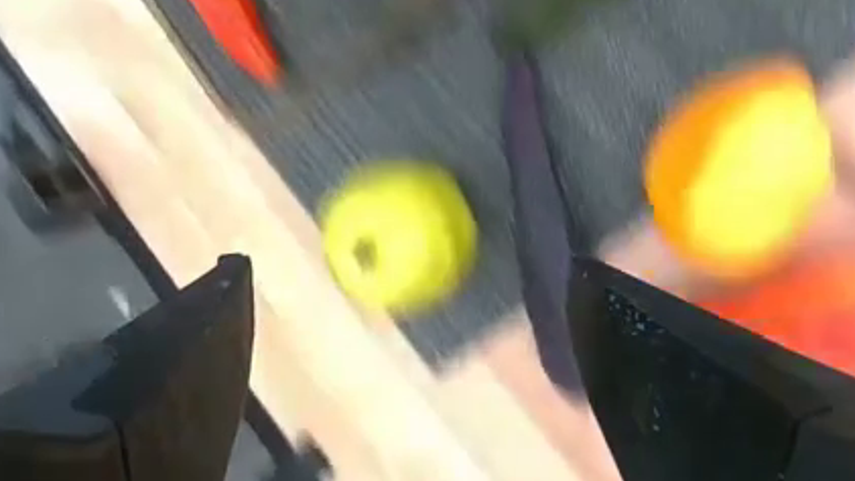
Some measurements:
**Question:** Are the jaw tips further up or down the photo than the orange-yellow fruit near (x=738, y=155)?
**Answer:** down

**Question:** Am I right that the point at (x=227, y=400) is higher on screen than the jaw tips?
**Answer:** no

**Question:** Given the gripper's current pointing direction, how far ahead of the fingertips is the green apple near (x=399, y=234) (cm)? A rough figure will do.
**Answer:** 16 cm

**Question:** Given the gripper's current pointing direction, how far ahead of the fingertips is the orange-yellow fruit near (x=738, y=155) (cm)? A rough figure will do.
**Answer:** 13 cm

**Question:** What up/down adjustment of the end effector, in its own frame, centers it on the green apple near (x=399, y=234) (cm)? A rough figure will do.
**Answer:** down by 7 cm

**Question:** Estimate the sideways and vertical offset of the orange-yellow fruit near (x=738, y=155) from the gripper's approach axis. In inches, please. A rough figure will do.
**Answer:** right by 5 in, then down by 1 in

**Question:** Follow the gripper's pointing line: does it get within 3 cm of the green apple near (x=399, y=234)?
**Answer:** no

